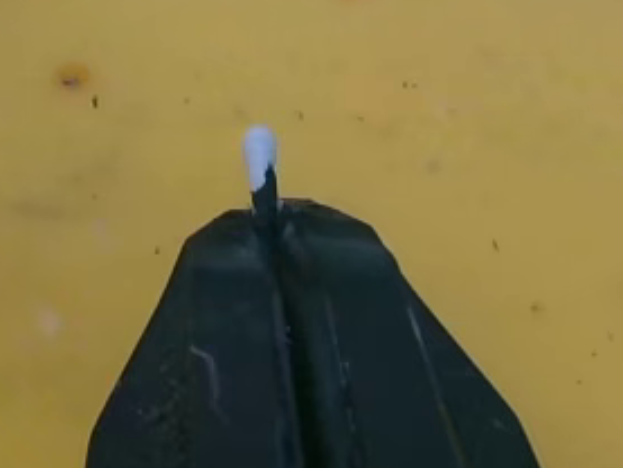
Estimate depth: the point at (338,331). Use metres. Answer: 0.074
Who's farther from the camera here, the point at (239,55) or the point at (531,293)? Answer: point at (239,55)
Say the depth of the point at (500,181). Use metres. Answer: 0.129
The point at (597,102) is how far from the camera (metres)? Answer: 0.142
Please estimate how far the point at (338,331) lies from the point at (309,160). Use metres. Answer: 0.056
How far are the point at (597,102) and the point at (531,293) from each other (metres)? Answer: 0.040
